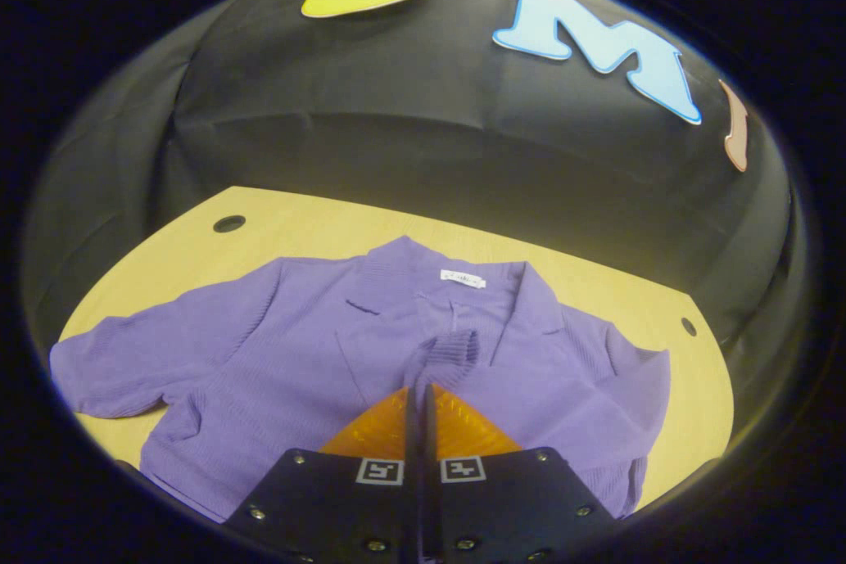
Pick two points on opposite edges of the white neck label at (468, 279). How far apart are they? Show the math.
Physical size: about 5.3 cm
Edge pixels: (440, 273), (485, 284)
Size in pixels = sqrt((485 - 440)^2 + (284 - 273)^2) = 46 px
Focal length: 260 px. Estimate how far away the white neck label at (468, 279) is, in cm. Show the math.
Distance from the camera = focal length * physical size / size in pixels = 260 * 5.3 / 46 = 30.0 cm
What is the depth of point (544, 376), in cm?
19.1
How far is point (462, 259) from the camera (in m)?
0.33
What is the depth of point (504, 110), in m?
0.27
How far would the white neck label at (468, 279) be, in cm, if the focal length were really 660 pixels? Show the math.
Distance from the camera = focal length * physical size / size in pixels = 660 * 5.3 / 46 = 76.0 cm
